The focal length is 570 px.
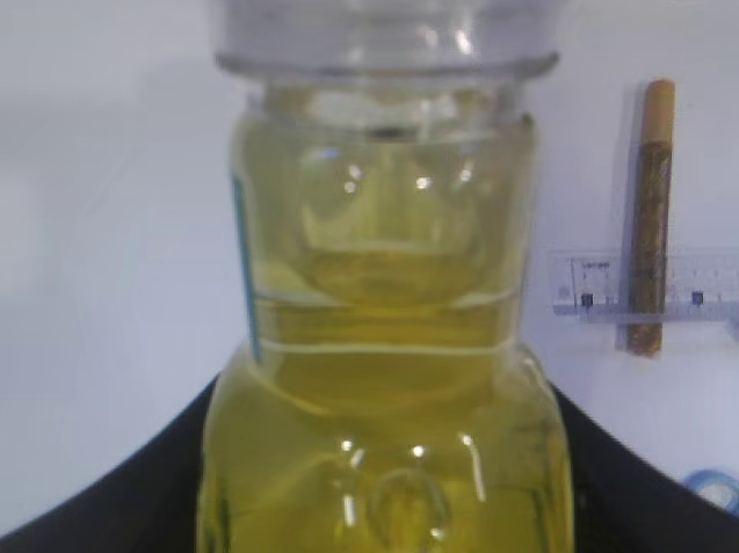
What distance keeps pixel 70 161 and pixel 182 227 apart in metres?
0.061

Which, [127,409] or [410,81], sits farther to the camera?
[410,81]

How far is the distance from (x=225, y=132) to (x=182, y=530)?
22.0 cm

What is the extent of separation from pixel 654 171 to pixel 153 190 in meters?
0.233

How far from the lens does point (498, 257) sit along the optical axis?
0.880 ft

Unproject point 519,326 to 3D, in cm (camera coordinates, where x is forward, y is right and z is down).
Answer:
(26.3, 6.9, 2.3)

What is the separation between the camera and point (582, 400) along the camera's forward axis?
258 millimetres

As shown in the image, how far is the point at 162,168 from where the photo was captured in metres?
0.266

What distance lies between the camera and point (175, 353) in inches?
9.99

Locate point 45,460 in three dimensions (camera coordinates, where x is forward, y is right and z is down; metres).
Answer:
(0.245, -0.136, 0.077)

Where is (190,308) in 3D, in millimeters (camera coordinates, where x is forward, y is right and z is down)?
(257, -80, 14)

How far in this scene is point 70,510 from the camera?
72 mm

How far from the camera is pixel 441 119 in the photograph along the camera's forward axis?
0.909 ft

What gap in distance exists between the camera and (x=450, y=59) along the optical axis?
0.914 ft

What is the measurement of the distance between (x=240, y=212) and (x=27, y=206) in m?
0.095

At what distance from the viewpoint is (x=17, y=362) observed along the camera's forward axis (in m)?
0.251

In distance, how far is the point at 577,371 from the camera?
0.854ft

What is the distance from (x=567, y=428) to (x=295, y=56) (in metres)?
0.237

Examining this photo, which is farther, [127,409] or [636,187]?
[636,187]

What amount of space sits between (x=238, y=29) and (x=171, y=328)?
0.484 feet

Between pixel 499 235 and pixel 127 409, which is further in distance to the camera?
pixel 499 235
